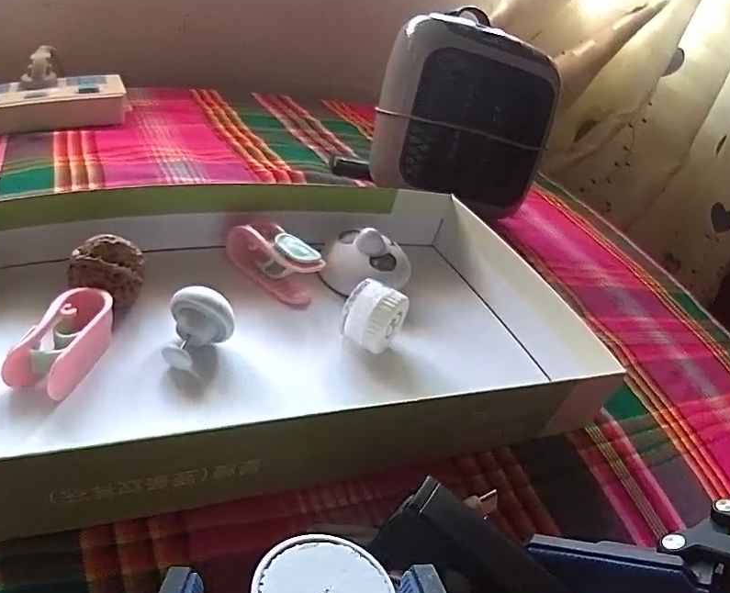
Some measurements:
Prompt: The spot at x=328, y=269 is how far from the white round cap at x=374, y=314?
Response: Roughly 5.2 centimeters.

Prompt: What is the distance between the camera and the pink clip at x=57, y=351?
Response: 16.6 centimeters, roughly.

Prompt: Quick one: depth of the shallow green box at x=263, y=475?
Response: The shallow green box at x=263, y=475 sits about 15.2 centimeters away.

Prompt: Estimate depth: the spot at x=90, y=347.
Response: Approximately 17.9 centimeters.

